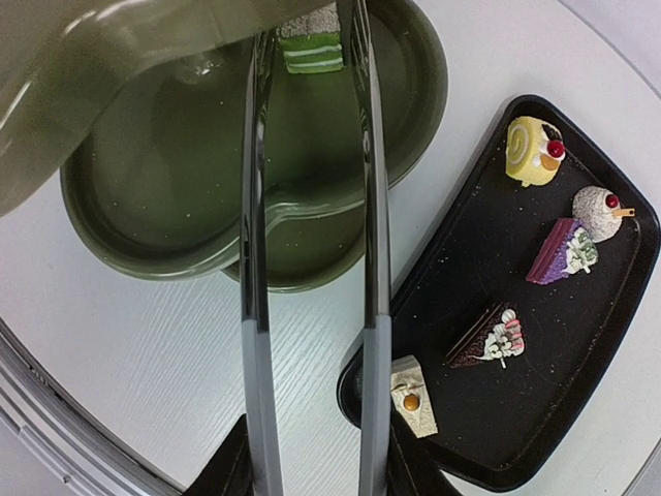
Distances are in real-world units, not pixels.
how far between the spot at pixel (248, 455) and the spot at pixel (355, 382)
0.224 m
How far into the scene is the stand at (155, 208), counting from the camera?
0.165 m
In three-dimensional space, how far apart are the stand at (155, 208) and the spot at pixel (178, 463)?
0.282 m
